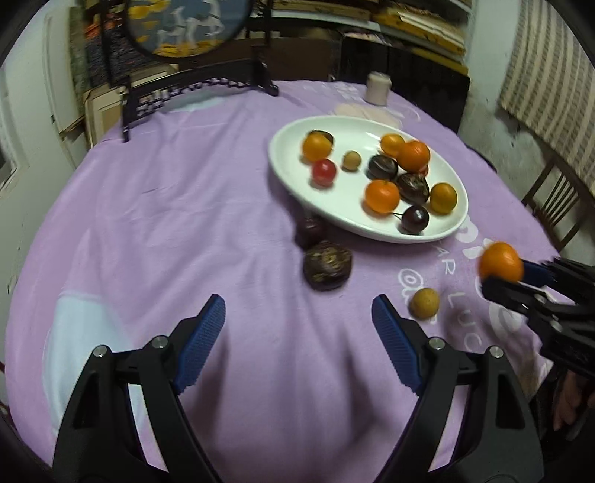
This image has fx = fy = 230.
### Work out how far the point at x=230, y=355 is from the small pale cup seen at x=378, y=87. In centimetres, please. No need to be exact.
Around 63 centimetres, point to point.

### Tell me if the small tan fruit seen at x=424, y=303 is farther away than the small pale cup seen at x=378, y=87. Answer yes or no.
No

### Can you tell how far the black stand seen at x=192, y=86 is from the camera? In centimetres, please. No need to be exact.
About 42 centimetres from the camera.

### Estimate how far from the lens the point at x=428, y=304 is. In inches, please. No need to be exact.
Maybe 6 inches.

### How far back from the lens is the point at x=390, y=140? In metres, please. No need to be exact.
Estimated at 0.29 metres.

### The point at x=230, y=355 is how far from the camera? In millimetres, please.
Close to 137 millimetres.

